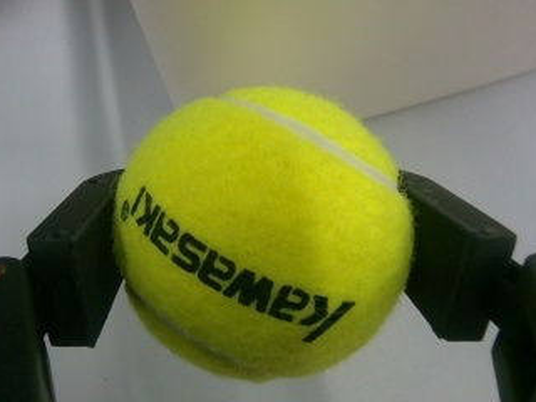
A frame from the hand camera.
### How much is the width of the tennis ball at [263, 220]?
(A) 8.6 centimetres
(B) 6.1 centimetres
(B)

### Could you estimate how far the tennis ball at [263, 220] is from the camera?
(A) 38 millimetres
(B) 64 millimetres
(B)

